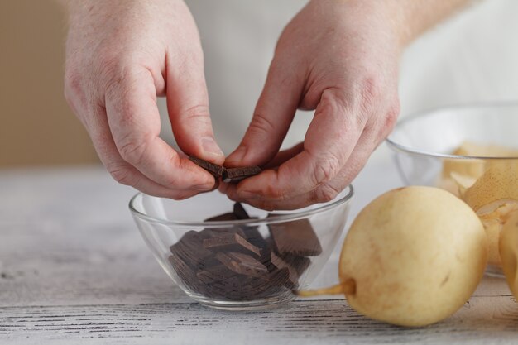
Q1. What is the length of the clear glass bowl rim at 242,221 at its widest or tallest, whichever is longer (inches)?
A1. Probably 4.8 inches.

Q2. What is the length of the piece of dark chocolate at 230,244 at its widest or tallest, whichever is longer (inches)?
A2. Probably 1.2 inches.

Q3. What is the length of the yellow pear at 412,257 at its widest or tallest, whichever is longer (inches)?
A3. Probably 4.1 inches.

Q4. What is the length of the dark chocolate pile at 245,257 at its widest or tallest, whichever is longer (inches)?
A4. Probably 3.3 inches.

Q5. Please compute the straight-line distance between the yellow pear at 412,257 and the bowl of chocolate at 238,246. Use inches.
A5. I get 3.8 inches.

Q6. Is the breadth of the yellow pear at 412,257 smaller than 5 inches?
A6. Yes.

